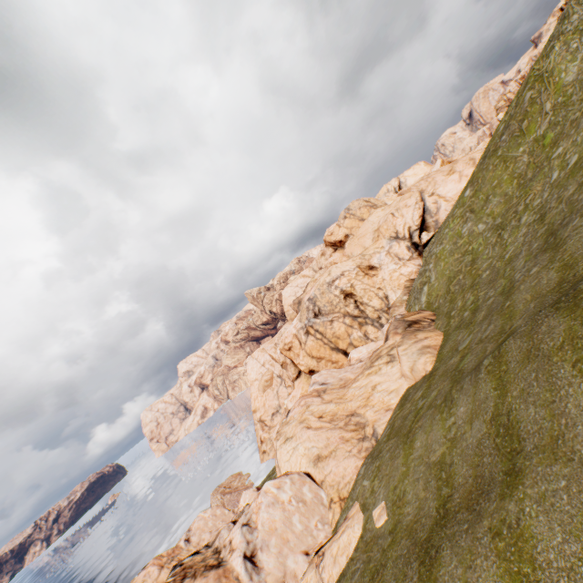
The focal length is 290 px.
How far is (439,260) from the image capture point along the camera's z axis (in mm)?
33094

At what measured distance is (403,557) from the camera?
393 inches

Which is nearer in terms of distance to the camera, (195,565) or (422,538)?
(422,538)

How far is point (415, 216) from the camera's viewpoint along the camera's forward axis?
4622cm

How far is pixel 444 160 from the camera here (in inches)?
2254

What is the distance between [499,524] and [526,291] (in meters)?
11.7

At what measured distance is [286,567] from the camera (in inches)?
591

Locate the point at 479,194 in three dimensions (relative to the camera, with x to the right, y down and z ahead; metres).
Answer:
(20.13, -10.38, 31.19)

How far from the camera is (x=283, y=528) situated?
55.3ft

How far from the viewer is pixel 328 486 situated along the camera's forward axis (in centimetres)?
1972

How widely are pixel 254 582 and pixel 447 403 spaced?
13.1m

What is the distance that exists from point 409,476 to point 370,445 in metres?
7.47

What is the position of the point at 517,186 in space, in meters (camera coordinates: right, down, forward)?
(20.45, -9.50, 26.33)

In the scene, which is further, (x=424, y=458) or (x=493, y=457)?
(x=424, y=458)

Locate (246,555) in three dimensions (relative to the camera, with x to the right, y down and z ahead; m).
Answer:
(-2.42, 14.16, 15.66)

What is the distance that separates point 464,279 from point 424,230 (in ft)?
71.3

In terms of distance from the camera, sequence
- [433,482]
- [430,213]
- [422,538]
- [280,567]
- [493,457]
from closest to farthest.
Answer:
[493,457] < [422,538] < [433,482] < [280,567] < [430,213]

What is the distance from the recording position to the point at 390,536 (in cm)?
1177

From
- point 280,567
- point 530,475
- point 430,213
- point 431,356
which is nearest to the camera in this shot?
point 530,475

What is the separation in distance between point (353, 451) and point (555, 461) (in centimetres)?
1599

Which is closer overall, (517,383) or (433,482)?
(517,383)

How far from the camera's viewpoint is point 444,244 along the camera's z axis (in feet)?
111

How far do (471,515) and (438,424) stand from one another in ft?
16.8
